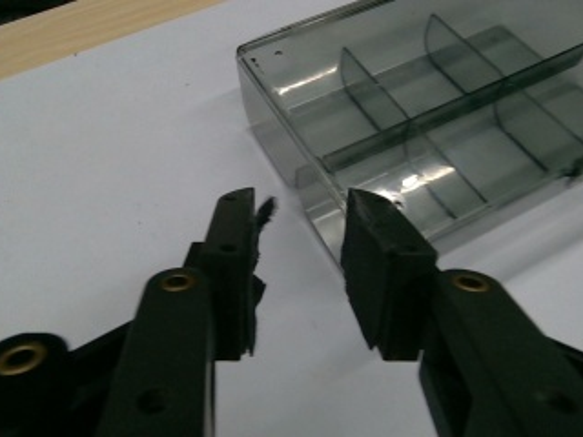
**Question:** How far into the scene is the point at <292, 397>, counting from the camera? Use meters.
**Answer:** I'd estimate 0.156 meters.

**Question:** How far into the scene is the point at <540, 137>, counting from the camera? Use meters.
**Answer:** I'd estimate 0.216 meters.

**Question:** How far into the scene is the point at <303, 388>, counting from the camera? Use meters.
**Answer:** I'd estimate 0.157 meters.

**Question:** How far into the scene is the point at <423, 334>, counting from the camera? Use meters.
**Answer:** I'd estimate 0.083 meters.

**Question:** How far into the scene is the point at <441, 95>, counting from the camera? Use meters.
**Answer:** I'd estimate 0.233 meters.

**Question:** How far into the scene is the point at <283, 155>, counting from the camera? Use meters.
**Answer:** I'd estimate 0.197 meters.

